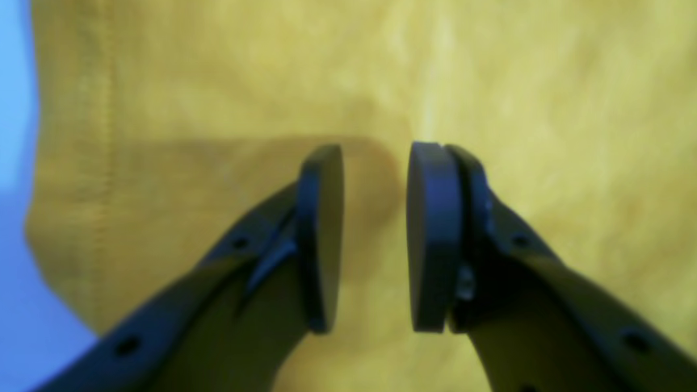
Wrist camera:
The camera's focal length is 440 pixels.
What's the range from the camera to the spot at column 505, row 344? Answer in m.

0.082 meters

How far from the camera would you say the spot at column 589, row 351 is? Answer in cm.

5.8 centimeters

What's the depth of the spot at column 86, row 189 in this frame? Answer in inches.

5.3 inches

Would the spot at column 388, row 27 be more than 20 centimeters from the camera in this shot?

no

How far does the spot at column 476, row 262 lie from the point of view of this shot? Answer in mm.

88 millimeters

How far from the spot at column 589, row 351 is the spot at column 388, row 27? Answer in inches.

4.1 inches

